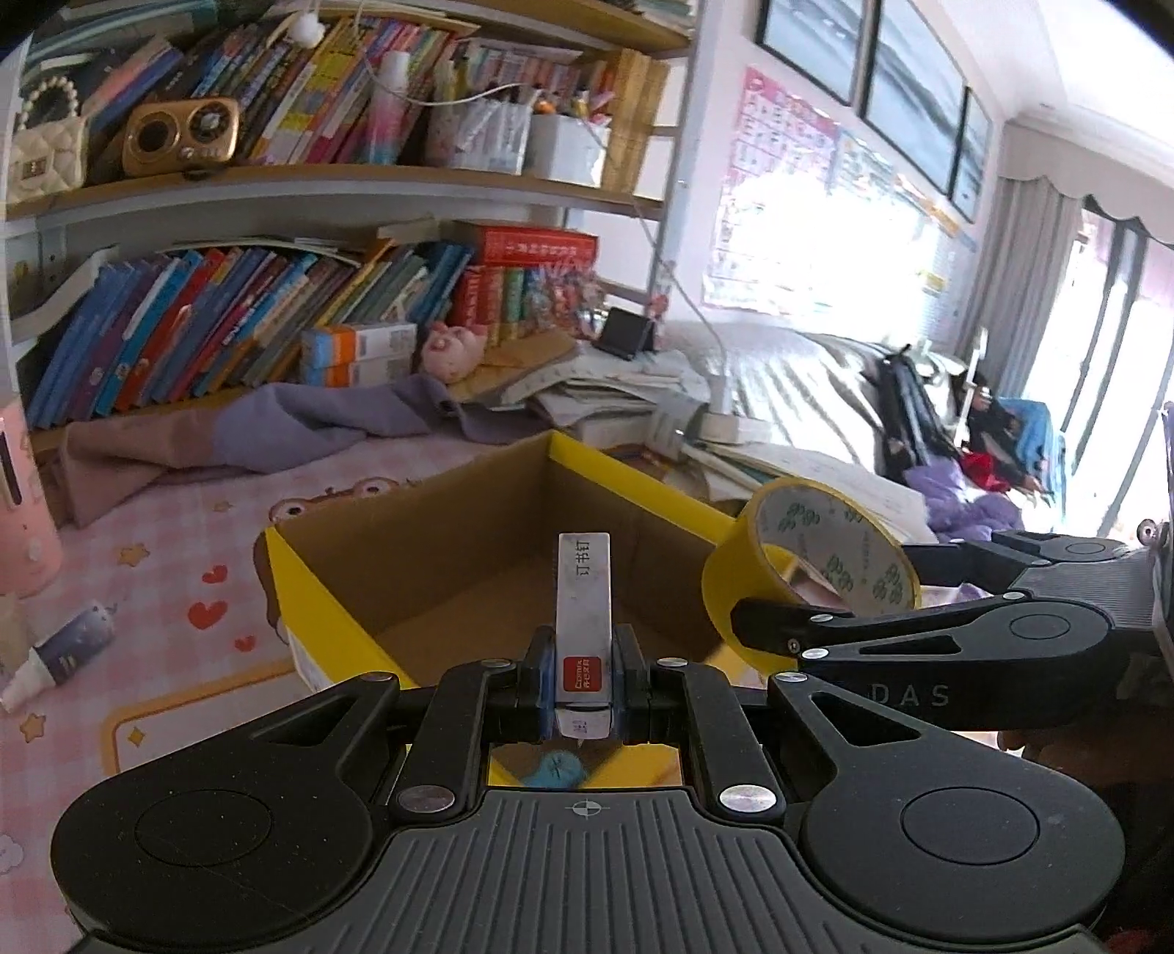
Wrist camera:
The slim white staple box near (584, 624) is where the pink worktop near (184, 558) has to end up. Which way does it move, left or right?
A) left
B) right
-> B
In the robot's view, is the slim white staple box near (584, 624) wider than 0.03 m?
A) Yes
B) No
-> B
